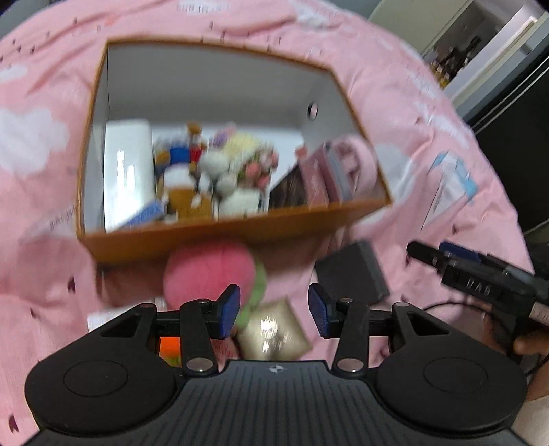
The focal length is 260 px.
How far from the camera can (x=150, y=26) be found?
0.315m

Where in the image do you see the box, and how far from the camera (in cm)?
(219,233), 19.7 cm

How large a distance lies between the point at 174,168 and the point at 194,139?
52 millimetres

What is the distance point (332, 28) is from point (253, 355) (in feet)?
3.362

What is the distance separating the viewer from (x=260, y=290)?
0.766 feet

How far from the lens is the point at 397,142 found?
337mm

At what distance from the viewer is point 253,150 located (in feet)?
0.798

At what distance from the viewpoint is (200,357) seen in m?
0.063

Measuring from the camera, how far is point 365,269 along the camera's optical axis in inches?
10.80

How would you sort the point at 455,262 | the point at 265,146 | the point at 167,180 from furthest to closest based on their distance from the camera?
1. the point at 265,146
2. the point at 167,180
3. the point at 455,262

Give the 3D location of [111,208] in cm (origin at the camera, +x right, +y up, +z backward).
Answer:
(-15.7, 2.0, -20.7)

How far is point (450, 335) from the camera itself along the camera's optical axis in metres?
0.064

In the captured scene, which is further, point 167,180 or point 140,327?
point 167,180

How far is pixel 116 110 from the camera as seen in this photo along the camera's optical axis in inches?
10.33

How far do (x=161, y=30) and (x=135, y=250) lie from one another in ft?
1.329

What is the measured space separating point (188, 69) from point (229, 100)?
8.9cm

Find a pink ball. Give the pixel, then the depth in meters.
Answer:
(205, 274), 0.188 meters

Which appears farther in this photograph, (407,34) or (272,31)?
(407,34)

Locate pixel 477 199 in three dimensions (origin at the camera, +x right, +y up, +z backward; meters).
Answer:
(0.328, 0.048, -0.319)
